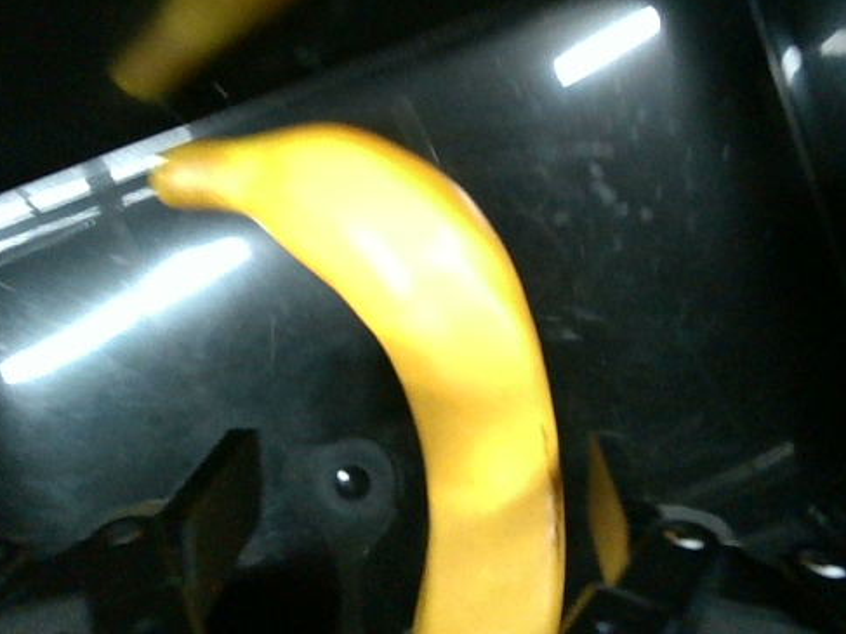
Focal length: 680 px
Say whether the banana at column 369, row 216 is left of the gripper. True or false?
true
